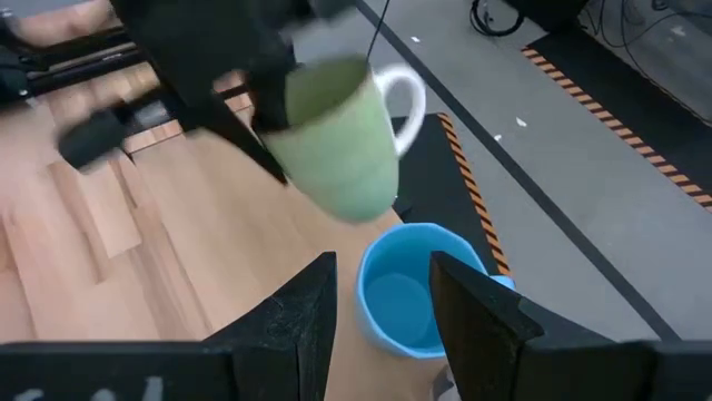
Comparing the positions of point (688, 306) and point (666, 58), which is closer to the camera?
point (688, 306)

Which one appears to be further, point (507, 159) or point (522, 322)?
point (507, 159)

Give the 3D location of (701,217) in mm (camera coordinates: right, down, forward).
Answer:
(1576, 68, 1624)

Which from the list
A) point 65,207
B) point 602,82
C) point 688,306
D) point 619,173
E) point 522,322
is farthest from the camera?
point 602,82

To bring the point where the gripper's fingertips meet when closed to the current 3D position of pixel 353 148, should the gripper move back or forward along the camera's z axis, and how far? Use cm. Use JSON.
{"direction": "forward", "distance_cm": 12.1}

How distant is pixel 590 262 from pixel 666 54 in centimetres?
155.9

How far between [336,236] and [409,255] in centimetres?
9.0

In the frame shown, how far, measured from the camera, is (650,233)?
1.555 m

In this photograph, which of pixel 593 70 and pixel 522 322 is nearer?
pixel 522 322

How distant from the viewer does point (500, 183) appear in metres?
1.588

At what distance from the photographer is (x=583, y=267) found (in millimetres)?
1445

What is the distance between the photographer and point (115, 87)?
575 mm

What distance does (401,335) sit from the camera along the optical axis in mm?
308

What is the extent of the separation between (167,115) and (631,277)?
178.4 centimetres

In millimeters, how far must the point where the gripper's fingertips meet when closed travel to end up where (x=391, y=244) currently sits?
147

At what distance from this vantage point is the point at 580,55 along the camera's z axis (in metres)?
2.037

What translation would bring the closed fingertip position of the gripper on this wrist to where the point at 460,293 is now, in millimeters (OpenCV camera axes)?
(13, 2, -27)

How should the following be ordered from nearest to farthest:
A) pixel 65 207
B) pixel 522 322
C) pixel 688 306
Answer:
pixel 522 322, pixel 65 207, pixel 688 306

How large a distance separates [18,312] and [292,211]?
1.173 ft

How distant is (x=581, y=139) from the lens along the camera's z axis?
1.759 metres

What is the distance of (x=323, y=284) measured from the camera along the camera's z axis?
81 millimetres

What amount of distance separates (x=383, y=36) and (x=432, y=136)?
69.8 cm

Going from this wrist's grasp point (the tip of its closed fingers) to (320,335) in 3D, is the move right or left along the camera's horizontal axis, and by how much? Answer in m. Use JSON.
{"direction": "left", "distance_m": 0.018}

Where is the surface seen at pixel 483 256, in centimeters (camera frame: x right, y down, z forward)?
(50.4, 21.0, 140.5)

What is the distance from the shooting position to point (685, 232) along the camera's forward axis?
5.178ft

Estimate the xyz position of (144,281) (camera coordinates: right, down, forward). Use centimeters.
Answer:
(-26.2, 9.8, 44.8)

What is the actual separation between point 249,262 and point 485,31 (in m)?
2.152
